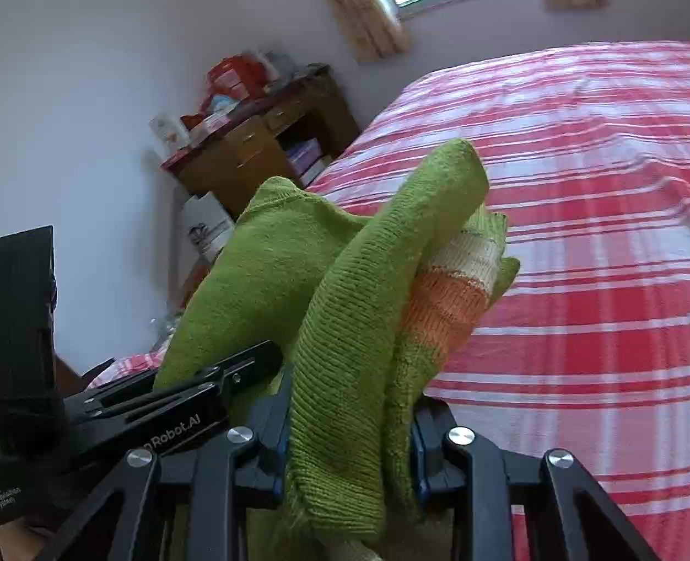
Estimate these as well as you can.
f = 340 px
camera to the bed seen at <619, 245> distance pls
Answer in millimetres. 212
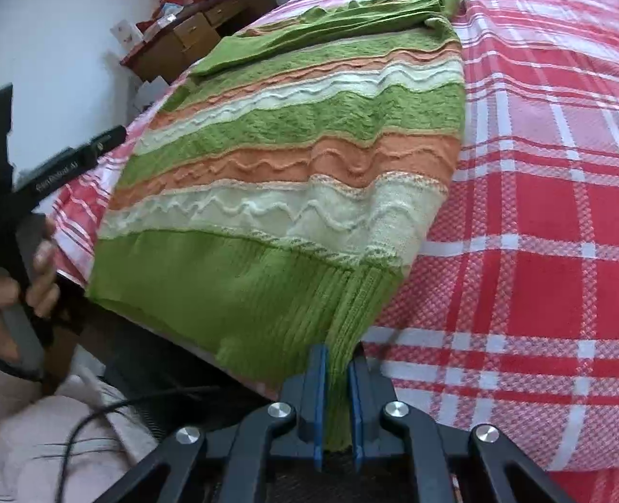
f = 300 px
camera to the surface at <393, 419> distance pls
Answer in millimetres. 70
